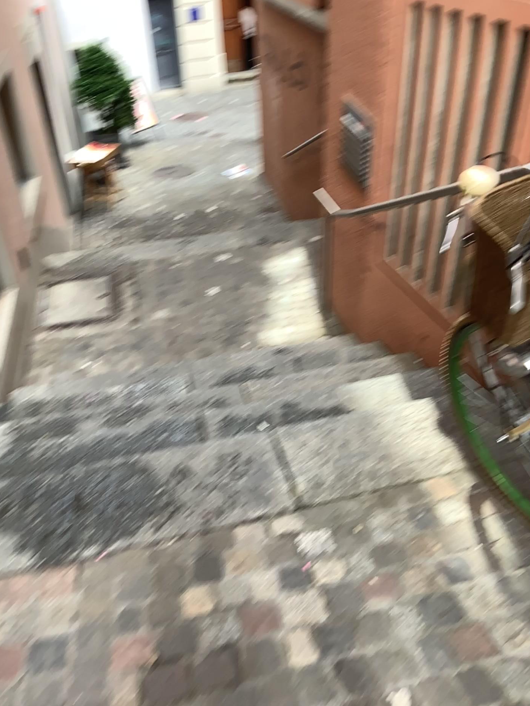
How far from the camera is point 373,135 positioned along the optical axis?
2.99 meters

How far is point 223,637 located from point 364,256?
2.41 meters

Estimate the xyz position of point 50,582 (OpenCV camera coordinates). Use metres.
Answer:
(-0.61, 0.66, 1.73)

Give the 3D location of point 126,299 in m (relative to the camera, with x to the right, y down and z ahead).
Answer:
(-1.07, -0.41, 4.65)

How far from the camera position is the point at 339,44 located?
3515mm

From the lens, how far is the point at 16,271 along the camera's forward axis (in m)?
3.96

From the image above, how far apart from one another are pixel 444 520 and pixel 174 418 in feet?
4.00

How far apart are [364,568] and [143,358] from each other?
249 centimetres

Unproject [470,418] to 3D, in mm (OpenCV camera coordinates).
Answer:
(771, 247, 2280)

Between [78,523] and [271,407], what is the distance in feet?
3.18

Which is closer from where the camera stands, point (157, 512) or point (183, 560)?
point (183, 560)

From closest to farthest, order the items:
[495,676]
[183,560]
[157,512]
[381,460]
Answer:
[495,676] → [183,560] → [157,512] → [381,460]

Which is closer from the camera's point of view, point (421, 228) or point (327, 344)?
point (421, 228)

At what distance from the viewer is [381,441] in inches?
85.0

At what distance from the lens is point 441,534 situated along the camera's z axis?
1.79 meters

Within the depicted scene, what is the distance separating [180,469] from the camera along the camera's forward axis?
209 centimetres

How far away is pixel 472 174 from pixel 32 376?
2871 mm

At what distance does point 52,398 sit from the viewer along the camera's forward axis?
3197mm

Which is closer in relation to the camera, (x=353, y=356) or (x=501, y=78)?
(x=501, y=78)

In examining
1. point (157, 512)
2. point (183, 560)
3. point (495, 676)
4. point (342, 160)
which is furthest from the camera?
point (342, 160)

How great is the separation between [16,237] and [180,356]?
151cm

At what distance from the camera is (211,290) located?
4681 millimetres

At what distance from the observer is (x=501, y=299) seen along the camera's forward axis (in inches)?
50.8
